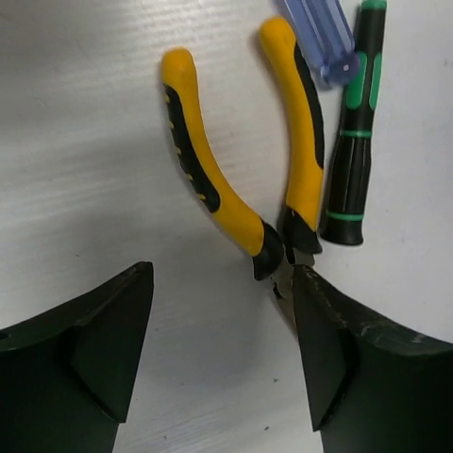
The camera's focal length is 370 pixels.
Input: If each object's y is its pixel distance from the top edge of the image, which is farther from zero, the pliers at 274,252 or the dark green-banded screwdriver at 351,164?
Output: The pliers.
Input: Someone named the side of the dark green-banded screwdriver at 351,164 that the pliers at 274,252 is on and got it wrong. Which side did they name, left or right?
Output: Right.
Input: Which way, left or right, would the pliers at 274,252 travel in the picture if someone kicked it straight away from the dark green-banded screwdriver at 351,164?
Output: Left.
